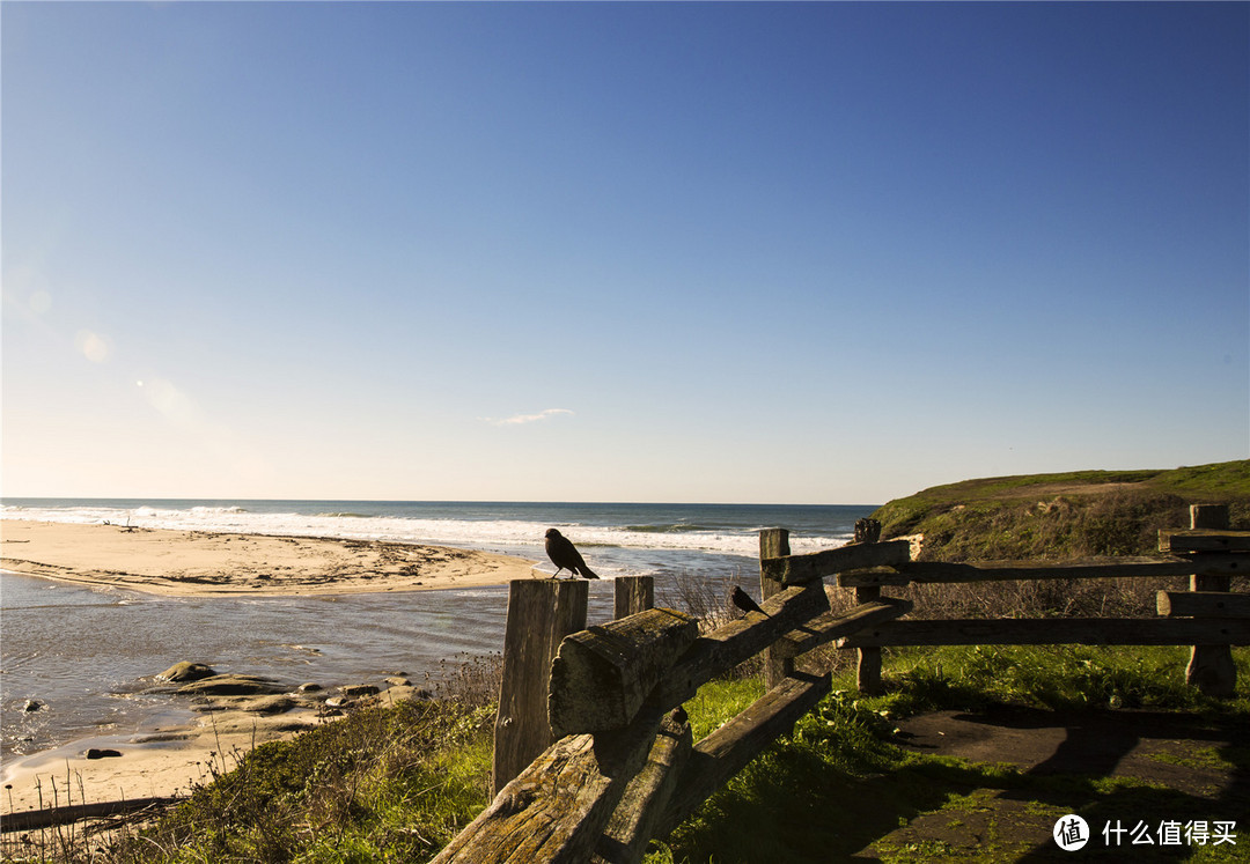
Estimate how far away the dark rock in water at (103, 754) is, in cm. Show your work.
Opposite edges: (84, 754), (120, 751)
Actual size ≈ 36.5 cm
Size in the image = sqrt((120 - 84)^2 + (754 - 751)^2) = 36 px
Focal length ≈ 690 px
Distance = focal length * actual size / size in the image = 690 * 36.5 / 36 = 699.6 cm
